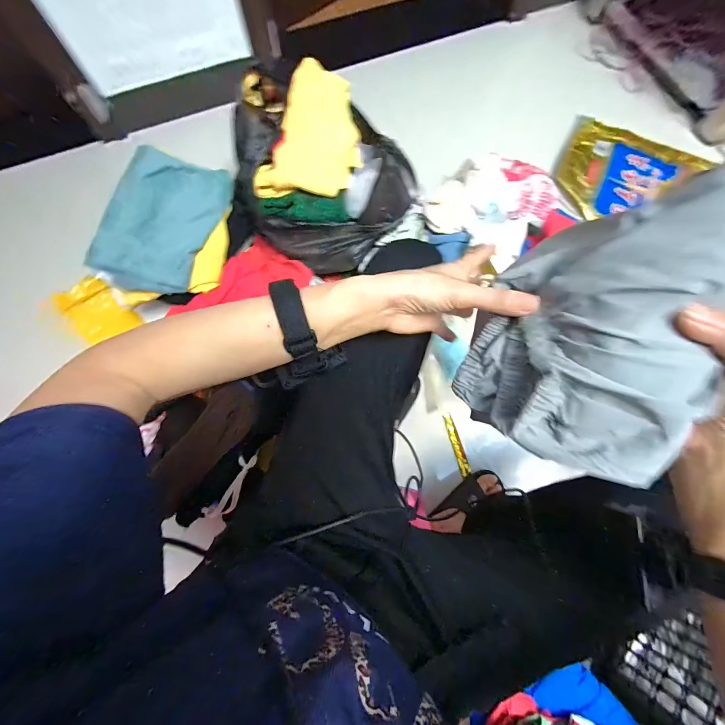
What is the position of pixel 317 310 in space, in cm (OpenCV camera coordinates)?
(-3.6, -4.3, 26.8)

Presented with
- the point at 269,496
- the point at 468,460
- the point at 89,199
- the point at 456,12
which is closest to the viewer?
the point at 269,496

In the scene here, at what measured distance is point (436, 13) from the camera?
1.12 metres

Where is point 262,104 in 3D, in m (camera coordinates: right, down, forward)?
(-0.193, -0.500, 0.636)

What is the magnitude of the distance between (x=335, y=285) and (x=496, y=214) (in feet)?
2.33

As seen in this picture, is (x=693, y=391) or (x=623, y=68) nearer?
(x=693, y=391)

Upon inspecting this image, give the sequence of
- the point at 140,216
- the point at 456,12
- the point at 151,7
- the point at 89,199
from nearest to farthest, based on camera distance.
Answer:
1. the point at 140,216
2. the point at 151,7
3. the point at 89,199
4. the point at 456,12

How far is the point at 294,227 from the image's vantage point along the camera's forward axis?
0.63 meters

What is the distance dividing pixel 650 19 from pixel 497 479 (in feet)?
4.83

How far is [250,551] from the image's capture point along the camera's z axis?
0.32 meters

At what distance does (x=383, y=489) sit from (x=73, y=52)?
3.740 feet

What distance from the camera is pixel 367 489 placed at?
1.281 ft

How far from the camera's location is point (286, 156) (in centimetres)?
61.2

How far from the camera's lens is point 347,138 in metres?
0.64

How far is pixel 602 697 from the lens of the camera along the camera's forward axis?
491mm

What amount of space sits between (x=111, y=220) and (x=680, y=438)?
2.670 feet

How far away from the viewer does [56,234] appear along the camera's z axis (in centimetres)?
108.7

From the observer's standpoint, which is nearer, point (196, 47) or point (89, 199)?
point (196, 47)

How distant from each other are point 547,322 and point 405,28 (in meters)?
1.41

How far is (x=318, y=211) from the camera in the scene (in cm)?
62.1

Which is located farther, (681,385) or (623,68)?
(623,68)

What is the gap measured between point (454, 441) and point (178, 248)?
676mm

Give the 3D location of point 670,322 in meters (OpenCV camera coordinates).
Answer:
(0.185, -0.024, 0.197)
